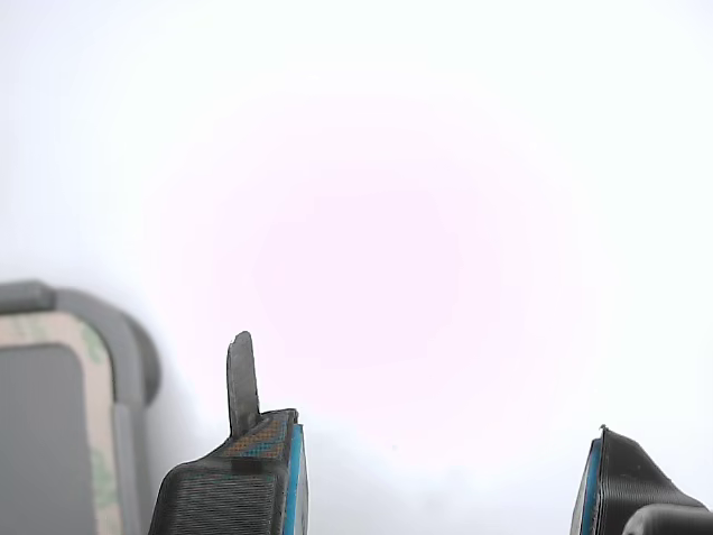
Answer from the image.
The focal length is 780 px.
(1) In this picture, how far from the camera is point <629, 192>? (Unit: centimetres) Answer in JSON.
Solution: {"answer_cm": 33.8}
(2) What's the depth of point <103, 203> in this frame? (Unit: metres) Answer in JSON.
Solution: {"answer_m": 0.318}
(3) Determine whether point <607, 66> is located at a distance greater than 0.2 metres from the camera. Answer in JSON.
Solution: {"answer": true}
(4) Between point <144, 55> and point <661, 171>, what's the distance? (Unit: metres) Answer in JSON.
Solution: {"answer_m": 0.248}
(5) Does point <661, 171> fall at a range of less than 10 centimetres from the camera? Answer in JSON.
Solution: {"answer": false}
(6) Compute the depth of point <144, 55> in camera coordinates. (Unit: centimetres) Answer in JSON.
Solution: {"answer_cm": 32.6}
